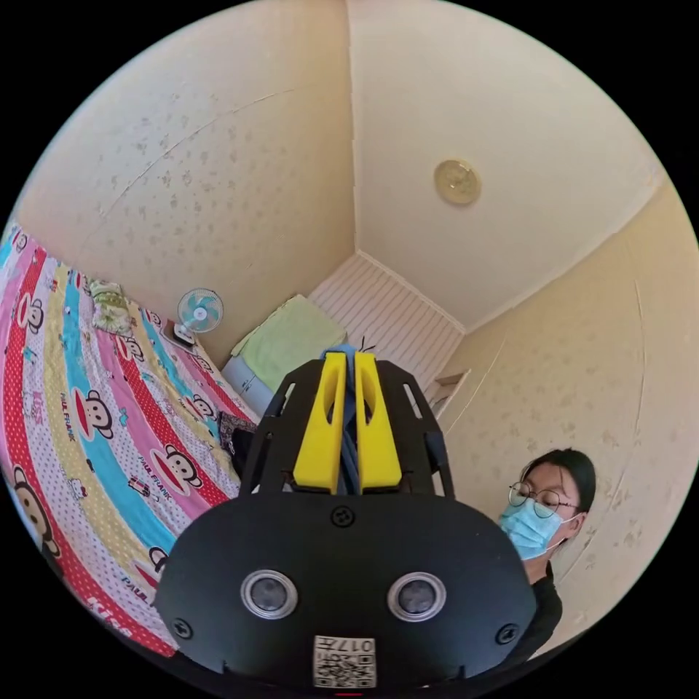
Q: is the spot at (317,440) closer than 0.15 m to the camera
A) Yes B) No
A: A
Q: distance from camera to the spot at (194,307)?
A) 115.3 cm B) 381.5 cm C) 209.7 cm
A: A
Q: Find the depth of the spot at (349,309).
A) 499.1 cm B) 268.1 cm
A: B
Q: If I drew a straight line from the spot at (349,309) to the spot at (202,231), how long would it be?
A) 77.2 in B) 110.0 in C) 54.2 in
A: A
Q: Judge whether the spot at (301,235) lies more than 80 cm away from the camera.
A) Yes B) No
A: A
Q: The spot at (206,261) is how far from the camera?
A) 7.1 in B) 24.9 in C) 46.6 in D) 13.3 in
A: C
